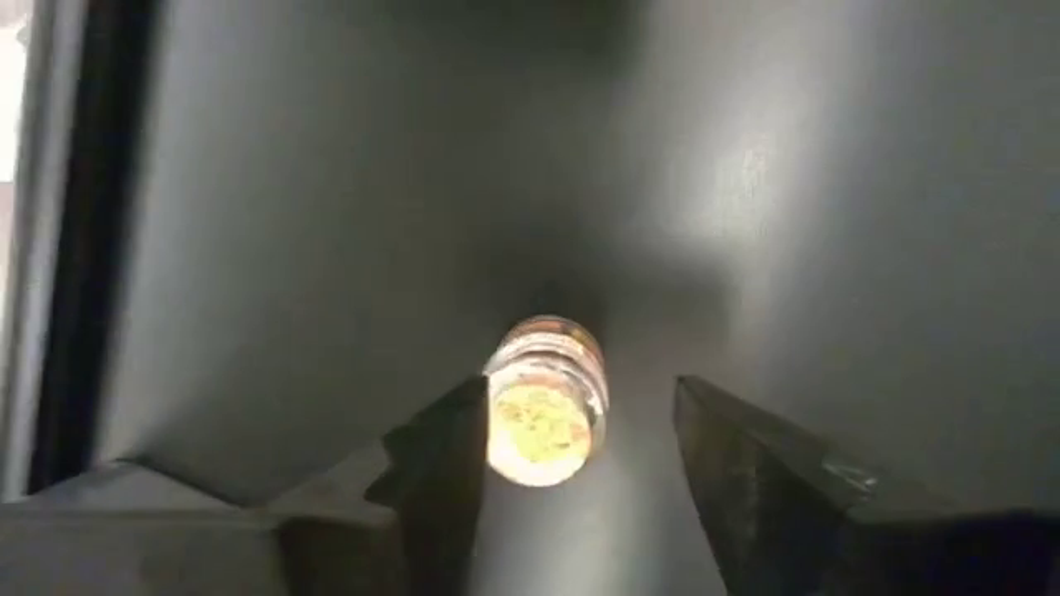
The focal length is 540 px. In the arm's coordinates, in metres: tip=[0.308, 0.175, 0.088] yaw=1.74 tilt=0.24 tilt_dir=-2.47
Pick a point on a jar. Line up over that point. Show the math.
Jar: at (542, 371)
Spot straight below the gripper: (590, 328)
Offset right in the picture ≈ -0.012 m
Offset up in the picture ≈ -0.005 m
Picture right, in the arm's axes = (cos(yaw), sin(yaw)) = (cos(1.74), sin(1.74)) = (-0.168, 0.986)
Picture up, in the arm's axes = (-sin(yaw), cos(yaw)) = (-0.986, -0.168)
Move = offset right × picture right + offset up × picture up = -0.012 × (-0.168, 0.986) + (-0.005) × (-0.986, -0.168) = (0.007, -0.011) m
New position = tip + move = (0.308, 0.175) + (0.007, -0.011) = (0.315, 0.164) m
Distance to move = √(0.007² + (-0.011)²) = 0.013 m
Lined up before moving (within 0.02 m)? 0.013 < 0.02, so yes
